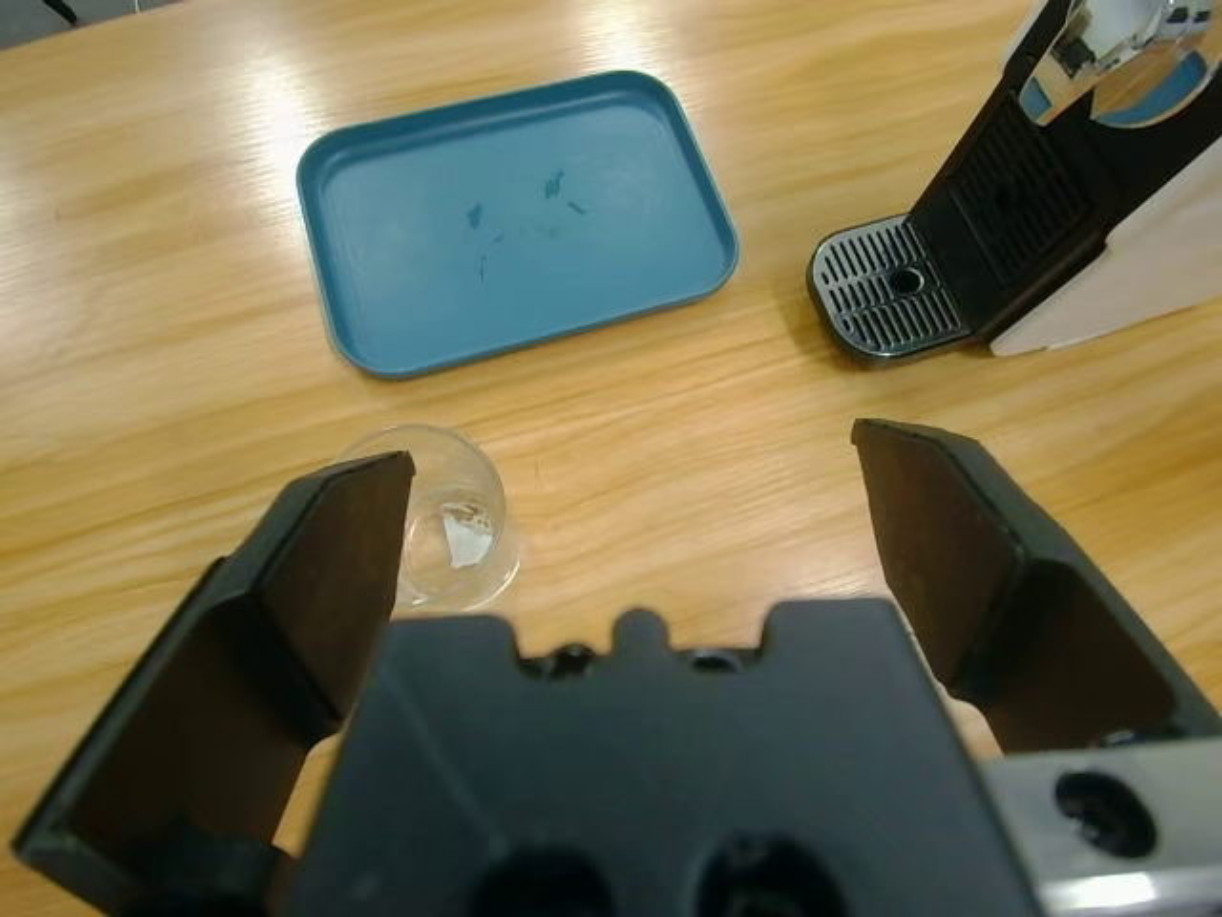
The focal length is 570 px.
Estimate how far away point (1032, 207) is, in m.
0.258
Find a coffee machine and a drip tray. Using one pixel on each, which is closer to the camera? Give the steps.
Coffee machine: at (1062, 228), depth ≈ 24.8 cm
Drip tray: at (881, 295), depth ≈ 31.8 cm
Compare the depths: 24.8 < 31.8
Closer to the camera: coffee machine
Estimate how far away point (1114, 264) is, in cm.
25.0
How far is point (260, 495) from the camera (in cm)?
29.4
